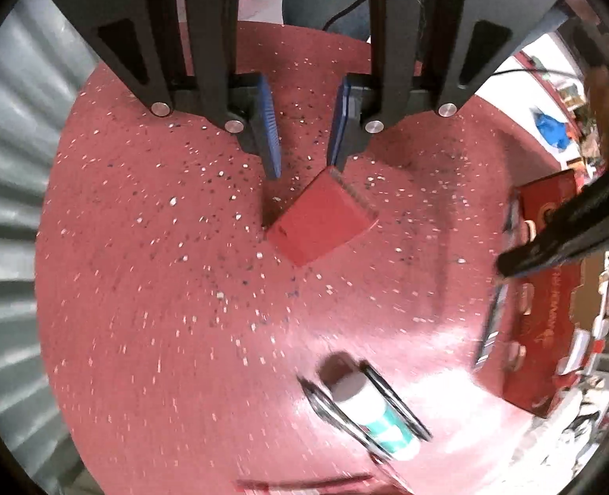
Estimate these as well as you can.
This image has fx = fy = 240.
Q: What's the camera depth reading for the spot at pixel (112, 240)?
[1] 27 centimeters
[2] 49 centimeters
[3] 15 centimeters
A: [3]
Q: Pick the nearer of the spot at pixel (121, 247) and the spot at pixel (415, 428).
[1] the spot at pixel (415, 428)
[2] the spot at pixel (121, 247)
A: [2]
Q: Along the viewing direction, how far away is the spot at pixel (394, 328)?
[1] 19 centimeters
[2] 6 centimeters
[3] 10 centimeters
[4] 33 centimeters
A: [1]
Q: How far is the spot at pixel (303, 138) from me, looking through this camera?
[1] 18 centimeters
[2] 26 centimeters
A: [1]
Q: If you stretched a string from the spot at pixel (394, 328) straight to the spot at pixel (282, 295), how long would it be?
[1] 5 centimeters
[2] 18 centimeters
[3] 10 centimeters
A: [3]
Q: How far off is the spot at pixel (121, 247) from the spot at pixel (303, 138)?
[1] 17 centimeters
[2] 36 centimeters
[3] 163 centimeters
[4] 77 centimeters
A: [1]
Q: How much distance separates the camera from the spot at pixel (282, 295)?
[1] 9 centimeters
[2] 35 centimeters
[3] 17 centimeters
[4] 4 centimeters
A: [3]
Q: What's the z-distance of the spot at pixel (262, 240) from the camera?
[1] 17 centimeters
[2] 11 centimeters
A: [1]
